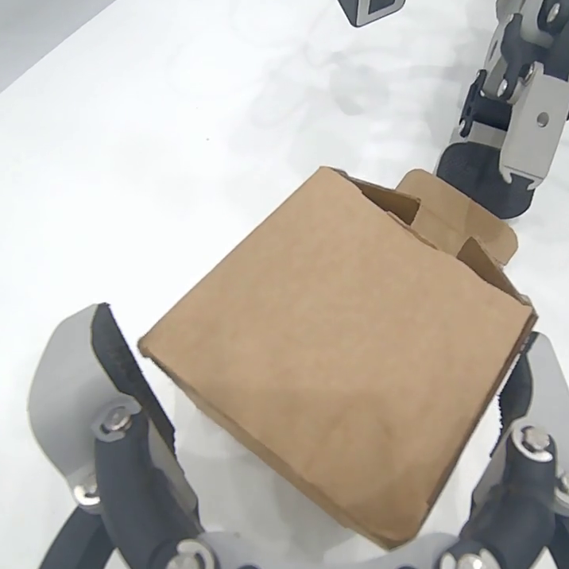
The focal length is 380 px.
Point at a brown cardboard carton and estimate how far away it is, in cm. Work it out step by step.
Location: (353, 341)
Opposite edges: (250, 234), (478, 418)
Apparent size = sqrt((478 - 250)^2 + (418 - 234)^2) = 293 px
Real size ≈ 8.0 cm
Distance from the camera = focal length * real size / apparent size = 380 * 8.0 / 293 = 10.4 cm
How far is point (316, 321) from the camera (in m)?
0.100
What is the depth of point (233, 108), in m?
0.239
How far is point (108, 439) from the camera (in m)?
0.078
